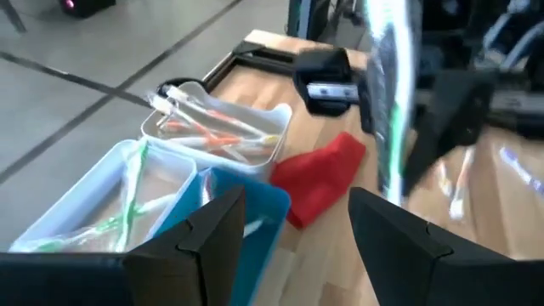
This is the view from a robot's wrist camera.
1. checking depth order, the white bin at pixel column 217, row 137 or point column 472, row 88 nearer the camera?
The closer one is point column 472, row 88.
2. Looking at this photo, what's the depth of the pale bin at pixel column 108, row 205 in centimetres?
Maybe 37.5 cm.
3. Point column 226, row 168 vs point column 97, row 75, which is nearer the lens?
It looks like point column 226, row 168 is nearer.
